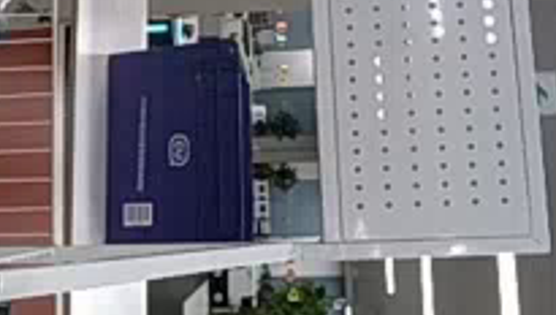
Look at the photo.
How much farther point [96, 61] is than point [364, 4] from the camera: 0.83m.
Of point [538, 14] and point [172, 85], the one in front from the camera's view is point [172, 85].
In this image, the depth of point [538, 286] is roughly 3.62m.
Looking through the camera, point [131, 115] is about 1.40m away.
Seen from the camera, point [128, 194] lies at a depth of 1.38m.
